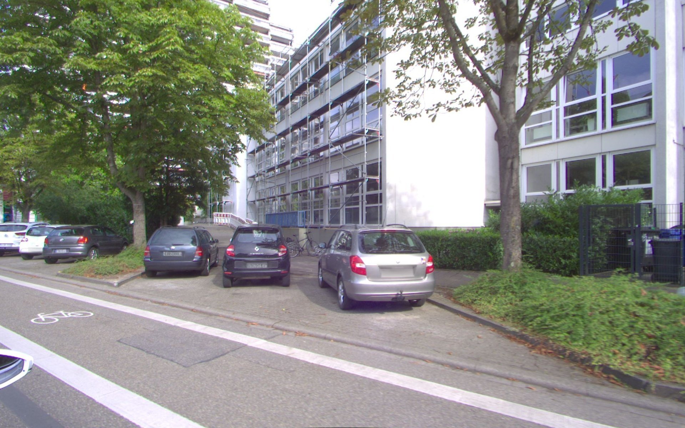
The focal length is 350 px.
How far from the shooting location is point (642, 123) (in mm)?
13159

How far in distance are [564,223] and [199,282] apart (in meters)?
10.5

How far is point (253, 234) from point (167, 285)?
8.39ft

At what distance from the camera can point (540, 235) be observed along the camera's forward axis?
34.0 ft

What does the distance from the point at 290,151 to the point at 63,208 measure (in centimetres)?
1948

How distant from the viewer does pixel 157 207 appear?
20743 mm

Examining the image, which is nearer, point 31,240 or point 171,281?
point 171,281

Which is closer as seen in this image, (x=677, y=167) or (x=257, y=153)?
(x=677, y=167)

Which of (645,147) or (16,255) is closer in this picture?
(645,147)

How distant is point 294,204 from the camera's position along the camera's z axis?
24.7 meters

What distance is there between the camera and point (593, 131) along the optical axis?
14779 mm

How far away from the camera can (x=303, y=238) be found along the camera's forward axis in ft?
62.1

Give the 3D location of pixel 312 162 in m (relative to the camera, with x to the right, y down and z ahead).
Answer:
(-1.82, -3.34, 21.11)

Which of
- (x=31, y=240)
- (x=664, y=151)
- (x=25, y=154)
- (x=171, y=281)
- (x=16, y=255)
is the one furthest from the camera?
(x=25, y=154)

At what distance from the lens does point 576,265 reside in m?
9.43

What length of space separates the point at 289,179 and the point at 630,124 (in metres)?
18.4

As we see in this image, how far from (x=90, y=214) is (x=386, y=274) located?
88.0ft

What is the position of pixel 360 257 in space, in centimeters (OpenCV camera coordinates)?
(29, 59, 579)

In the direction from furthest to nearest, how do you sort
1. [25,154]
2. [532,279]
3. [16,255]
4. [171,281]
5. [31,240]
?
[25,154], [16,255], [31,240], [171,281], [532,279]

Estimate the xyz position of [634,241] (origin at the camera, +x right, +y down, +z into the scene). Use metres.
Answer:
(7.29, 0.50, 8.77)

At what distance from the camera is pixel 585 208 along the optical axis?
32.0 ft

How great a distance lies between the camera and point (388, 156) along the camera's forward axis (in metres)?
15.1

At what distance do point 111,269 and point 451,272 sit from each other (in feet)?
33.3
